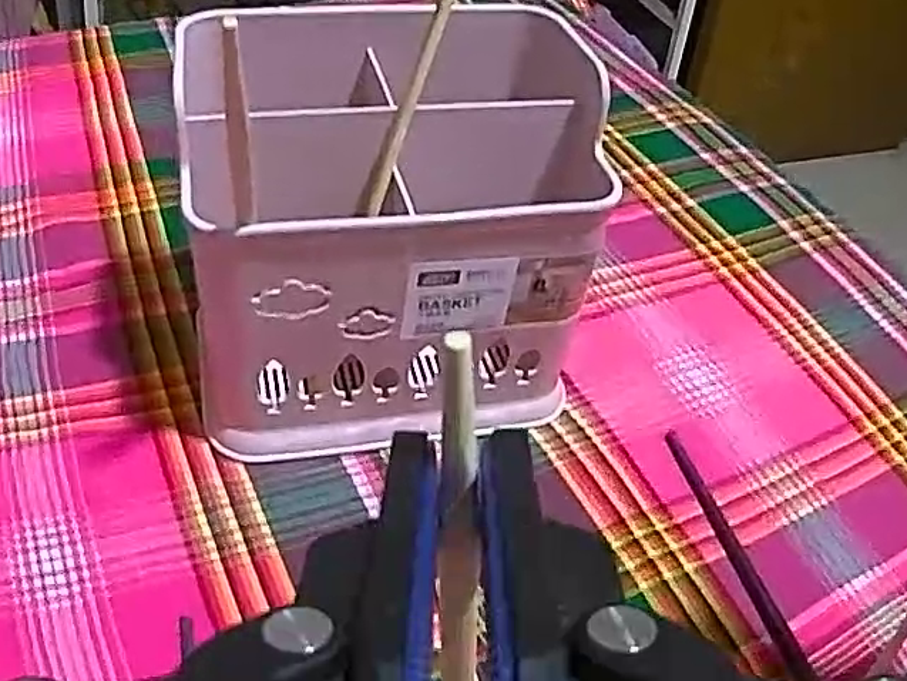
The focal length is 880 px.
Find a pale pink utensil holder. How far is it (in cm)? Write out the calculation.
Location: (326, 308)
Opposite edges: (190, 239), (610, 211)
Span in pixels = √((610 − 190)² + (239 − 211)²) = 421 px
Real span ≈ 13.6 cm
Depth = focal length × real span / span in pixels = 880 × 13.6 / 421 = 28.4 cm
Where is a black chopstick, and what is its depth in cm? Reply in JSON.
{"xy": [746, 572], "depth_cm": 29.9}
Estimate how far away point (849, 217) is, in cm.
182.1
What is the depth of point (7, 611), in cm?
25.0
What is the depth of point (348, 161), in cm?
30.4
